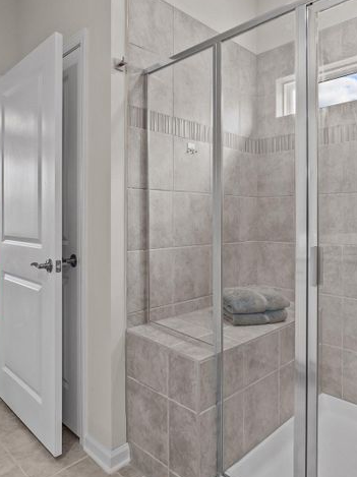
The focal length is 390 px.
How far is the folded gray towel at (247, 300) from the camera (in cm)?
166.2
